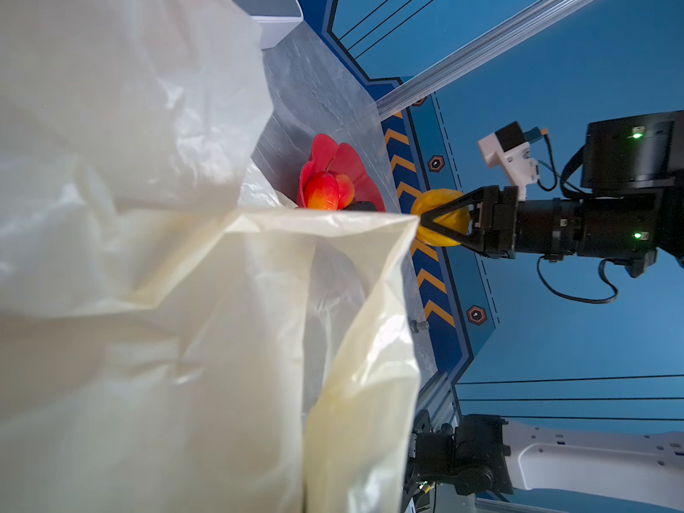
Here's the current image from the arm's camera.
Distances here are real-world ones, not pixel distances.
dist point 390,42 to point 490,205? 56.9 cm.
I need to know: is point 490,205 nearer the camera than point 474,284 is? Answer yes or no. Yes.
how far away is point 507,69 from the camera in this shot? 73.5 cm.
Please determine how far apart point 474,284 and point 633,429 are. 37.6 cm.
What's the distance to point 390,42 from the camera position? 69.2 cm.
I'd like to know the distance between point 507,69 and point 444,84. 14.8 cm.
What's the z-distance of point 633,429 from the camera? 59.5 cm.
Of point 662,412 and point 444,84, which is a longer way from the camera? Point 444,84.
